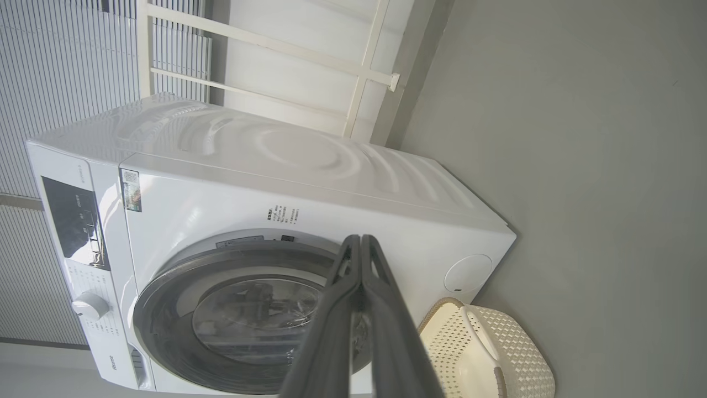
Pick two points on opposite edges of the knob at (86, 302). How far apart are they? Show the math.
Actual size ≈ 4.9 cm
Edge pixels: (80, 295), (99, 317)
Apparent size = sqrt((99 - 80)^2 + (317 - 295)^2) = 29 px
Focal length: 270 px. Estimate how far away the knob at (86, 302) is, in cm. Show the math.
Distance = focal length * actual size / apparent size = 270 * 4.9 / 29 = 45.6 cm
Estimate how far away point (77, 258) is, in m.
0.409
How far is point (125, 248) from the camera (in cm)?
40.2
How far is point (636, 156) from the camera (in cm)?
35.4
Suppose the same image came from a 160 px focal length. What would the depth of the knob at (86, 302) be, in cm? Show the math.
Distance = focal length * actual size / apparent size = 160 * 4.9 / 29 = 27.0 cm
